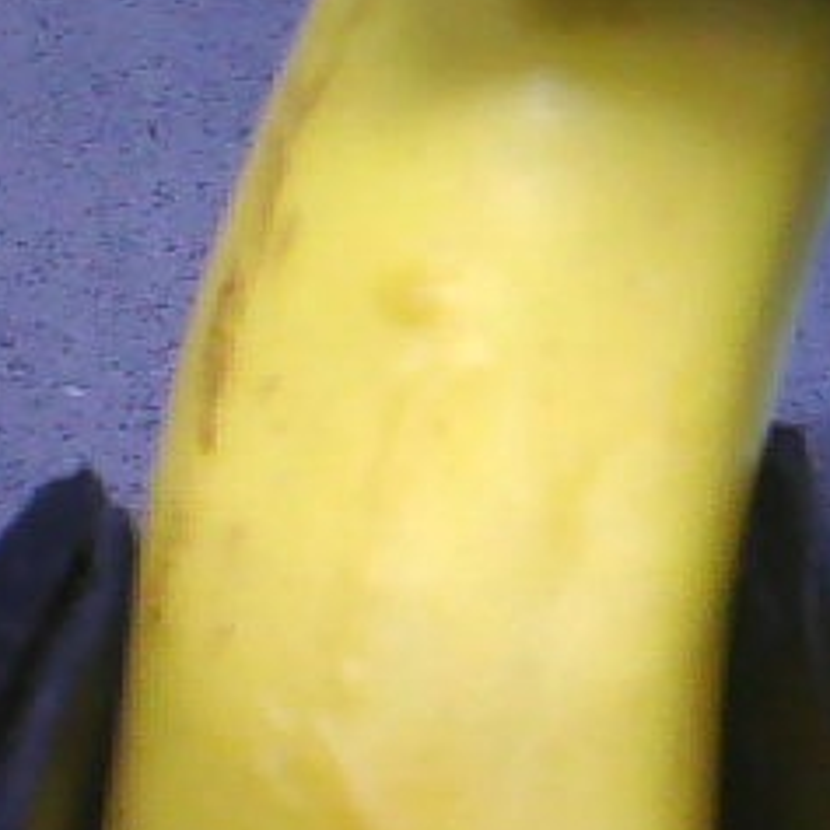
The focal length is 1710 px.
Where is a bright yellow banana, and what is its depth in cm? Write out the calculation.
Location: (411, 824)
Edge pixels: (154, 493), (724, 590)
Span in pixels = √((724 - 154)² + (590 - 493)²) = 578 px
Actual span ≈ 3.4 cm
Depth = focal length · actual span / span in pixels = 1710 · 3.4 / 578 = 10.1 cm
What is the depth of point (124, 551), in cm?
10.8
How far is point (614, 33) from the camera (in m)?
0.097
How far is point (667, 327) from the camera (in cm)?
9.8
